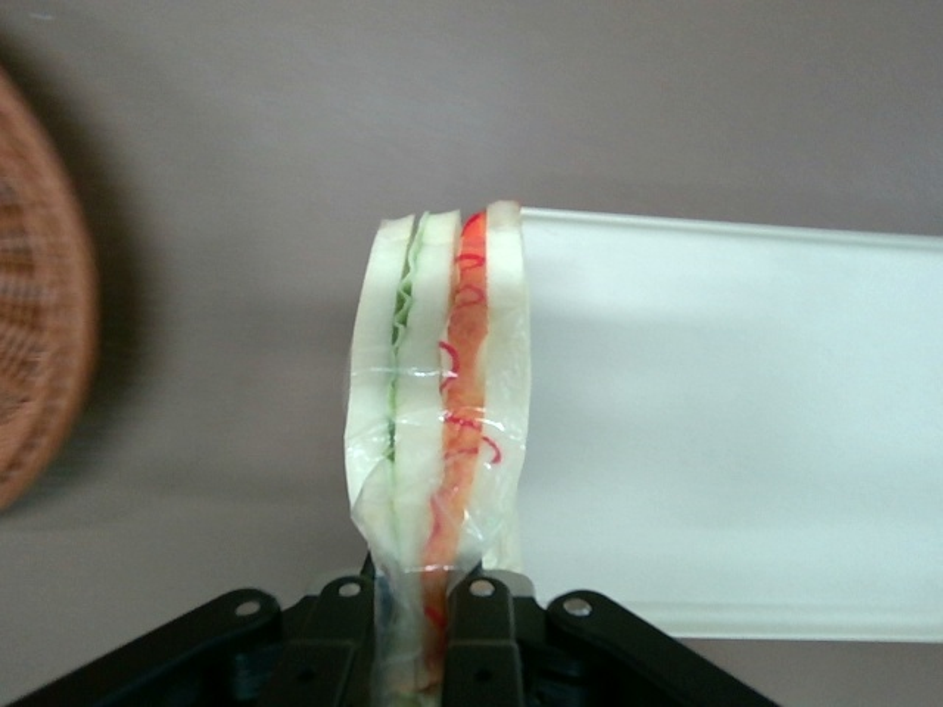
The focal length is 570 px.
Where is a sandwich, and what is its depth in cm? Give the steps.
Location: (436, 407)
Edge pixels: (345, 454), (523, 454)
Span in pixels = 523 - 345 = 178 px
Real span ~ 4.3 cm
Distance = focal length * real span / span in pixels = 570 * 4.3 / 178 = 13.8 cm
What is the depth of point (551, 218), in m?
0.313
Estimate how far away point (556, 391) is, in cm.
33.8
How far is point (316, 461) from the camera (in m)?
0.344
